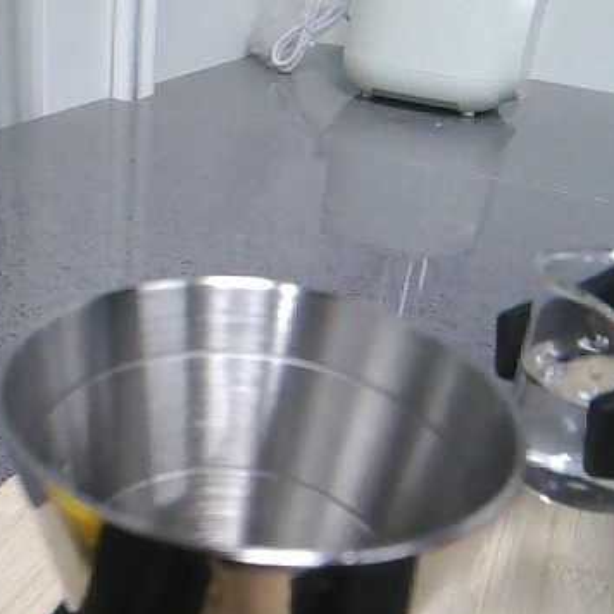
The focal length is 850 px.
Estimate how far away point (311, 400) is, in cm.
9.7
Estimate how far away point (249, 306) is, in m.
0.094
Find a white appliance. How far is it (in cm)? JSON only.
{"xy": [457, 56], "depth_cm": 91.3}
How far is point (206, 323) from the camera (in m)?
0.095
